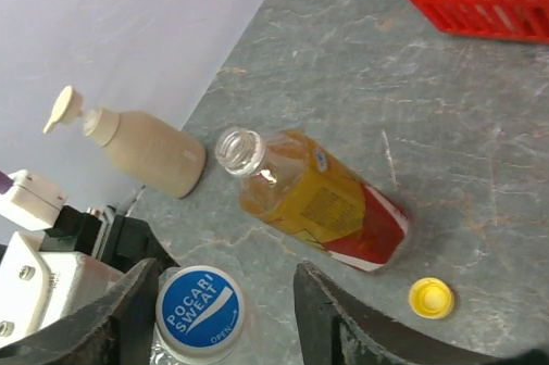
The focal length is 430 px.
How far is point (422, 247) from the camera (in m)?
0.348
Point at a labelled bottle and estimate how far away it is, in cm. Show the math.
Pixel: (297, 188)
Edges: (282, 230), (334, 158)
Apparent span = √((334 - 282)² + (230 - 158)²) = 89 px
Physical span ≈ 6.2 cm
Depth = focal length × physical span / apparent span = 430 × 6.2 / 89 = 30.0 cm
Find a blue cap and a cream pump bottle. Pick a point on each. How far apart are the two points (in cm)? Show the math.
Blue cap: pixel (201, 307), depth ≈ 13.5 cm
Cream pump bottle: pixel (154, 153), depth ≈ 55.3 cm
Gap across the image ≈ 14.5 cm
Depth gap = 55.3 - 13.5 = 41.8 cm
Distance = √(gap across the image² + depth gap²) = √(14.5² + 41.8²) = 44.2 cm
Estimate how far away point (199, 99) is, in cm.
74.5
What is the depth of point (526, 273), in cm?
29.0
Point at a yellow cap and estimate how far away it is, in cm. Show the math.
Pixel: (431, 299)
Edges: (409, 298), (453, 298)
Apparent span = 453 - 409 = 44 px
Physical span ≈ 3.1 cm
Depth = focal length × physical span / apparent span = 430 × 3.1 / 44 = 30.3 cm
